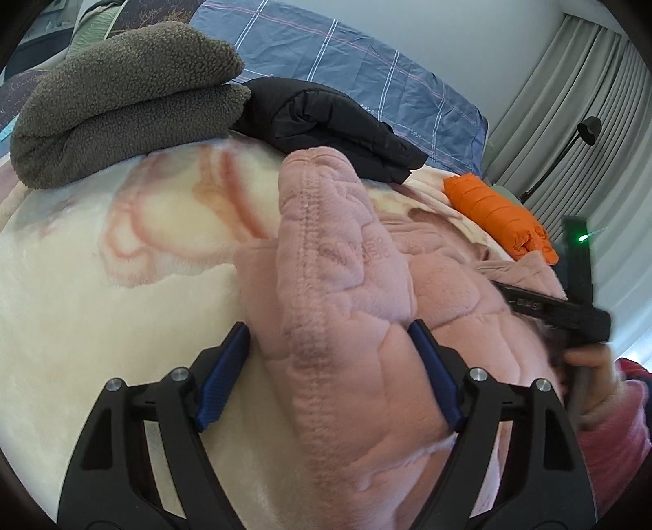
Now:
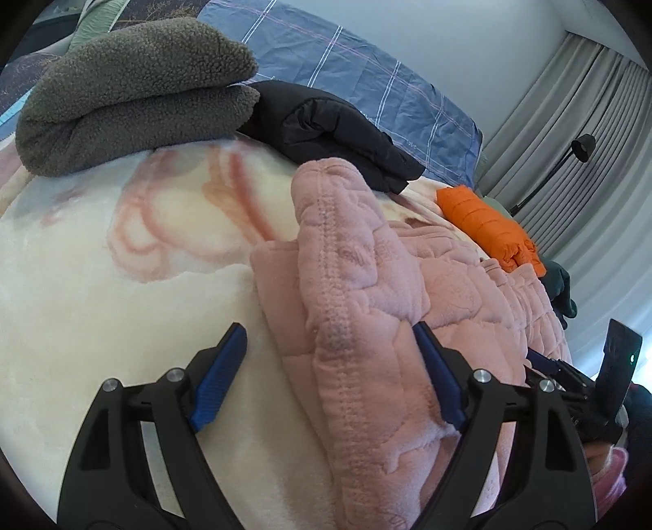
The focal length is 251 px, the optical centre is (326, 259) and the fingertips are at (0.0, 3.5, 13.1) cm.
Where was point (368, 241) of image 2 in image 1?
[354, 237]
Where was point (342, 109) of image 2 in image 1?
[335, 99]
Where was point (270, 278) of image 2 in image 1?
[252, 278]
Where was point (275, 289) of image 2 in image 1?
[257, 290]
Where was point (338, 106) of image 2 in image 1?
[331, 96]
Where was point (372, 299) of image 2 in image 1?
[356, 300]
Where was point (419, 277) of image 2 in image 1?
[407, 276]
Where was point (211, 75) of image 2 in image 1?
[196, 75]
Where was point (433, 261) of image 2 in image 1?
[424, 258]
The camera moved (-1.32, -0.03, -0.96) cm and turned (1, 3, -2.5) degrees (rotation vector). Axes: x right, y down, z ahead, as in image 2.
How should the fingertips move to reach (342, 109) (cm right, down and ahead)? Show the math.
In image 1: (335, 99)
Lens distortion: noticeable, but triangulation still works here
Without the rotation = (335, 99) rotated by (-1, -3, 2.5) degrees = (329, 106)
Parallax in x = 329 - 342 = -13 px
Pixels from centre = 329 - 326 = 3 px
Depth = (focal length × move right - pixels from centre × move ahead) / parallax = (251 × (-1.32) - 3 × (-0.96)) / (-13) = (-331.32 - (-2.88)) / (-13) = -328.44 / (-13) = 25.3 cm
Right of the camera ≈ 1.9 cm
Down from the camera ≈ -17.5 cm
Offset = (right, down, depth) - fingertips = (1.9, -17.5, 25.3) - (0.0, 3.5, 13.1) = (1.9, -21.0, 12.2) cm
Between the fingers? no
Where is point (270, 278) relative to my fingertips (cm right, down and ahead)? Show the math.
In image 1: (252, 278)
Lens distortion: small
Without the rotation = (252, 278) rotated by (-1, -3, 2.5) degrees = (236, 279)
Parallax in x = 236 - 270 = -34 px
Pixels from centre = 236 - 326 = -90 px
Depth = (focal length × move right - pixels from centre × move ahead) / parallax = (251 × (-1.32) - (-90) × (-0.96)) / (-34) = (-331.32 - 86.4) / (-34) = -417.72 / (-34) = 12.3 cm
Right of the camera = (x - centre x) × depth / focal length = (270 - 326) × 12.3 / 251 = -2.7 cm
Down from the camera = (y - centre y) × depth / focal length = (278 - 259) × 12.3 / 251 = 0.9 cm
Offset = (right, down, depth) - fingertips = (-2.7, 0.9, 12.3) - (0.0, 3.5, 13.1) = (-2.7, -2.6, -0.8) cm
Between the fingers? no
